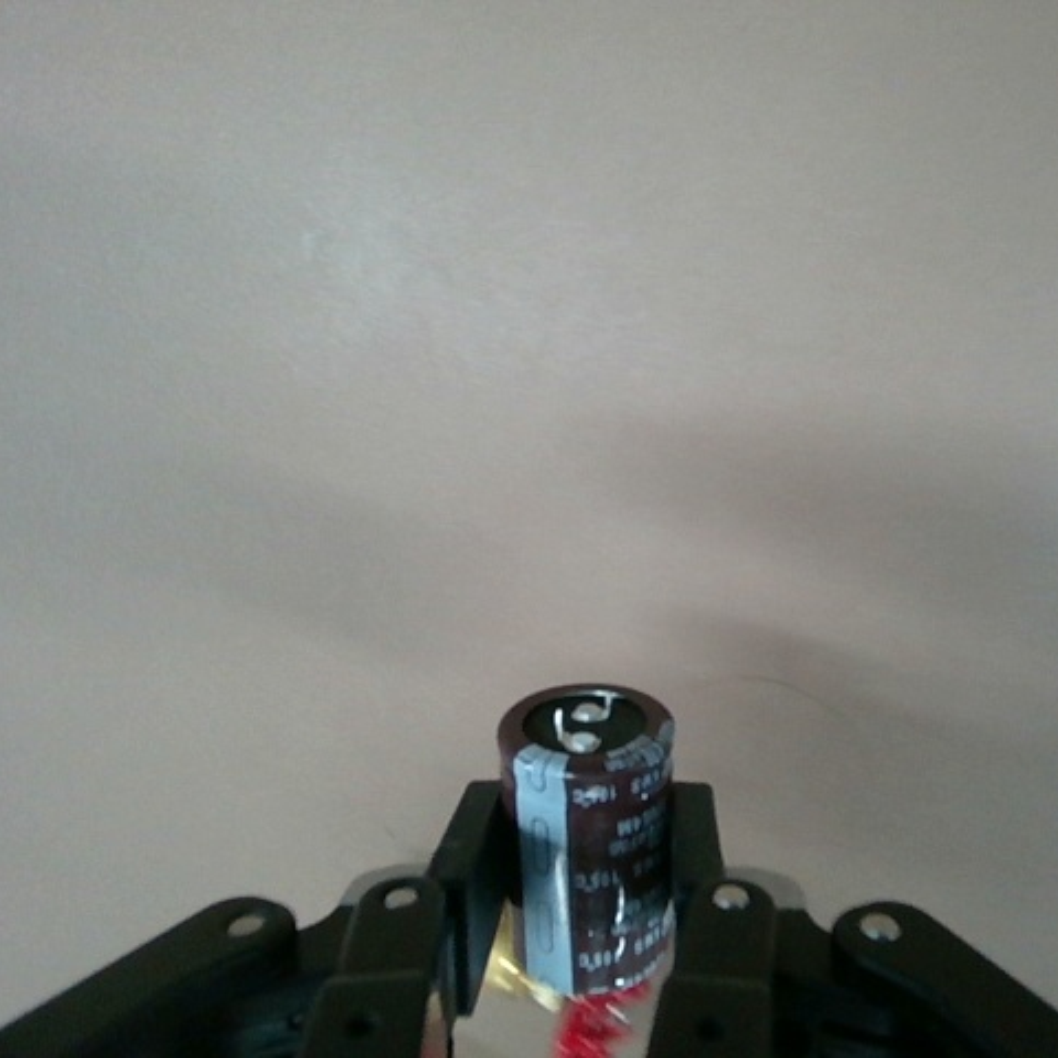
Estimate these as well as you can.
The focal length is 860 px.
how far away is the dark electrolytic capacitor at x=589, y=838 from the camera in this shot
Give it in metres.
0.136 metres

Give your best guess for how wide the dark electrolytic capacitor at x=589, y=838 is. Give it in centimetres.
2.5 centimetres

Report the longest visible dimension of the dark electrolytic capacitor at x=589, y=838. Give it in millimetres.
53 millimetres

